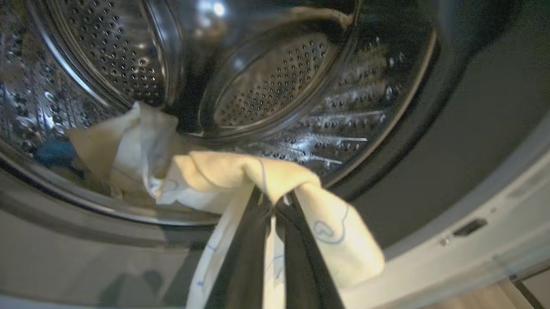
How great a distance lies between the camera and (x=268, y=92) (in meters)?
0.43

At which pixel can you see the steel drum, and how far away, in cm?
(275, 77), 41.8 cm

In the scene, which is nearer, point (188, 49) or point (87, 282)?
point (87, 282)

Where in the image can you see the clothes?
(215, 172)

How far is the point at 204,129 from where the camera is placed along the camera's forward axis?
1.455 ft

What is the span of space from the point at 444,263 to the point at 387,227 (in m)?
0.08

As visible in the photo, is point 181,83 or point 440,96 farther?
point 181,83

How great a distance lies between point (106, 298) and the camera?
0.14 metres

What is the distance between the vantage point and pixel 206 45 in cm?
37.7

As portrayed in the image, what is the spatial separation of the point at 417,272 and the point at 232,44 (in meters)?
0.42

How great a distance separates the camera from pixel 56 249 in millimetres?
140

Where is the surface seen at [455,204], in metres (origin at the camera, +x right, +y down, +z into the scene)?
(0.100, 0.030, 0.113)

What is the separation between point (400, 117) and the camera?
15.6 cm

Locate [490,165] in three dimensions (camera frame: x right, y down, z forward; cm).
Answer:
(10.7, 0.8, 10.0)

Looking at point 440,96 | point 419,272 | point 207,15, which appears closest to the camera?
point 440,96

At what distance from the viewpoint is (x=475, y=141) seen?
0.11m

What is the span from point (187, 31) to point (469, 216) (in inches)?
17.05

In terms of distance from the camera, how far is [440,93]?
12.9 cm
